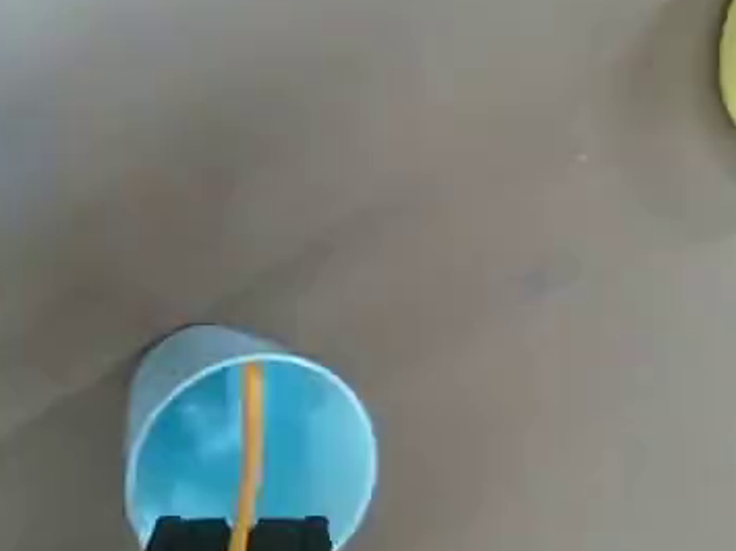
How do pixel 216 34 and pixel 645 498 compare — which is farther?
pixel 645 498

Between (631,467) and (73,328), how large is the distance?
277 millimetres

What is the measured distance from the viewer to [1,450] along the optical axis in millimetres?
283

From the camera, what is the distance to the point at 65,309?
279mm

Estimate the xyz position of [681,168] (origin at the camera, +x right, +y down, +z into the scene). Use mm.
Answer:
(137, -47, 368)

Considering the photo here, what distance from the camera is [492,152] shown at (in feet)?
1.081

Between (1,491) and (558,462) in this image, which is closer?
(1,491)

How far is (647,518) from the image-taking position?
420 millimetres

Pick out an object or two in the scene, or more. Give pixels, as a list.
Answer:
- blue cup [173,388]
- brush [249,448]

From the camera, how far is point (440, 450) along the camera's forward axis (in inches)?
14.12

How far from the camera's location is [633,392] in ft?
1.287

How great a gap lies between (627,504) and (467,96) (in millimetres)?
227

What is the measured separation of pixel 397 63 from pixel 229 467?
166 mm

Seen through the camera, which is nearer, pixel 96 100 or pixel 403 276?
pixel 96 100

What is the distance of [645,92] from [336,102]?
0.138 m

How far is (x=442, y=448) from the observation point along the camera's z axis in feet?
1.177

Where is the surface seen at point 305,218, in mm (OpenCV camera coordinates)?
(-24, -22, 306)

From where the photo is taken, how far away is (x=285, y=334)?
1.035 ft
